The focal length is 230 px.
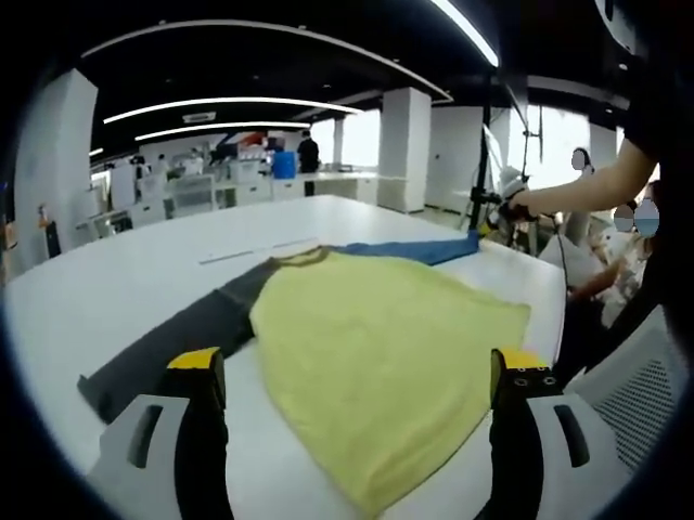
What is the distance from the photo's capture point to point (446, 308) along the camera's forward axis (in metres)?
0.326

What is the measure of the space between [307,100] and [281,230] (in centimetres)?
566.6

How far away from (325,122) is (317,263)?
6.824 meters

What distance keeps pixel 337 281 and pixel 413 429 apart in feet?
0.894

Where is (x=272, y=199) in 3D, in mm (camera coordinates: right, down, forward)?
(-915, -600, 2351)

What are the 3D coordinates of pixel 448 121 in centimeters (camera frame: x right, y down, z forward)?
(210.7, -305.5, 435.2)

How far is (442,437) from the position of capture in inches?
5.59

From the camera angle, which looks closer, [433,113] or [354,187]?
[354,187]

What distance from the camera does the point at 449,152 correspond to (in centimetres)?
453.0

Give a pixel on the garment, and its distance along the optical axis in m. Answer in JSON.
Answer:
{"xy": [380, 347], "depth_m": 0.252}

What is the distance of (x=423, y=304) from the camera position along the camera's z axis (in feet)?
1.097

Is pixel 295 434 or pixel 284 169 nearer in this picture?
pixel 295 434

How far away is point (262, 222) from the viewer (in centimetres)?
71.5

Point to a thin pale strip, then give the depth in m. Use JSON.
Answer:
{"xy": [236, 255], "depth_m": 0.468}

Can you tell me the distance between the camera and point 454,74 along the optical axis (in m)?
2.969

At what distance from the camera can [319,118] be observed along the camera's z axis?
6.049 meters

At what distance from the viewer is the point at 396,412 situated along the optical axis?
6.76 inches

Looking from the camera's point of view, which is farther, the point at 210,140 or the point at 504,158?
the point at 210,140

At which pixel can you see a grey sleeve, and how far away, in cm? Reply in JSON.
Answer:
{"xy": [179, 345], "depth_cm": 20.9}

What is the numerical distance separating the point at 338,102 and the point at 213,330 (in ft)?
20.586
